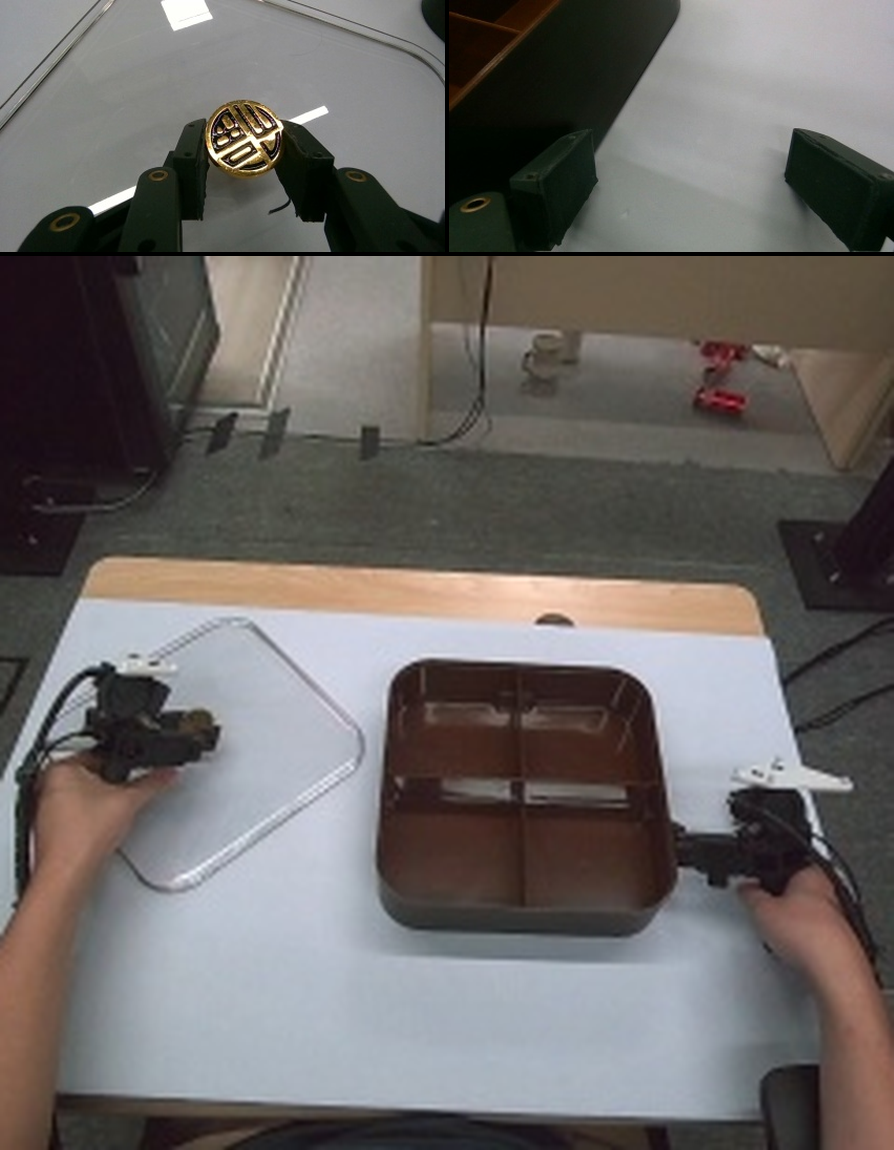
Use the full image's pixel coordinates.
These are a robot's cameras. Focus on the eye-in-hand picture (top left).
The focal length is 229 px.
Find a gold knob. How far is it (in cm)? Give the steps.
Location: (245, 139)
Edge pixels: (242, 177), (245, 100)
Apparent size = √((245 - 242)² + (177 - 100)²) = 77 px
True size ≈ 3.1 cm
Depth = focal length · true size / apparent size = 229 · 3.1 / 77 = 9.2 cm
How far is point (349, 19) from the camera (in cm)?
17.5
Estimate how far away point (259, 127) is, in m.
0.090
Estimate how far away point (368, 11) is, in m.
0.180
